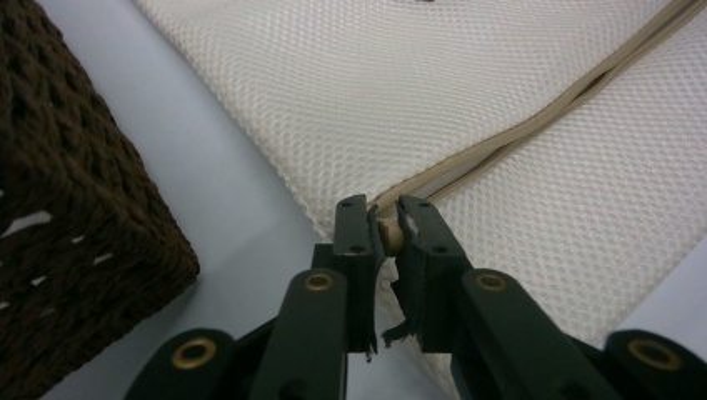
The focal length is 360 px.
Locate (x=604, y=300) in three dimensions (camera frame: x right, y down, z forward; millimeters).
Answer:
(86, 34, 122)

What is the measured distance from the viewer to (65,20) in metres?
0.197

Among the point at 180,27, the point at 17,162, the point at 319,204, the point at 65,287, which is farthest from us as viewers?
the point at 180,27

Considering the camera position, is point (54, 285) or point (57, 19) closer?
point (54, 285)

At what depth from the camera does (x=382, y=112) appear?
0.546 ft

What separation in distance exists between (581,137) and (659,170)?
0.033 metres

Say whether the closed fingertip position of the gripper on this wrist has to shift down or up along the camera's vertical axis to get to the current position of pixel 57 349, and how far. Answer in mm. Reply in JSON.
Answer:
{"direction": "down", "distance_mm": 37}

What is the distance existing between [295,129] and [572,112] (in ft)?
0.439

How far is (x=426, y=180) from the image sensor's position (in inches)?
5.46

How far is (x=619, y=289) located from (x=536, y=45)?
0.425 ft

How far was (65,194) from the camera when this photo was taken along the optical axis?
0.075 m

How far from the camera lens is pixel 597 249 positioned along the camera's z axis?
0.135 metres

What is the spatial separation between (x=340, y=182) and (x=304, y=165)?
0.019 meters

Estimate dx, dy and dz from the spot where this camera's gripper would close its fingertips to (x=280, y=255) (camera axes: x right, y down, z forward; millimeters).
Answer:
(-38, 14, 29)

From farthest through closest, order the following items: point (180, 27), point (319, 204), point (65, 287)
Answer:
1. point (180, 27)
2. point (319, 204)
3. point (65, 287)

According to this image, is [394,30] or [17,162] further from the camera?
[394,30]

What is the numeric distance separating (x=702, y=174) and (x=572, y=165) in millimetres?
49

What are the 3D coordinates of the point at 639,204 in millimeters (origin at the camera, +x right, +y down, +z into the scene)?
(117, 2, 147)

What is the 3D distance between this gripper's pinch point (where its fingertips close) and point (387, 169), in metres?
0.031

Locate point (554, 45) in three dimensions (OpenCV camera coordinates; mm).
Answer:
(105, -81, 188)

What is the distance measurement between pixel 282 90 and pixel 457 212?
9.8cm

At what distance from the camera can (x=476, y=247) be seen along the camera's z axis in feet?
0.449

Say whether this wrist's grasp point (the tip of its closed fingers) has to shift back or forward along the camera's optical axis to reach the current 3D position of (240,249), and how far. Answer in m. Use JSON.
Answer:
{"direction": "forward", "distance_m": 0.030}

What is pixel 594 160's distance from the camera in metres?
0.162

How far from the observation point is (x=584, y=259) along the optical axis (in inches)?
5.22

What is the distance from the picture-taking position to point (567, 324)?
11.7 cm

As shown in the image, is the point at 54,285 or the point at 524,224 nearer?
the point at 54,285
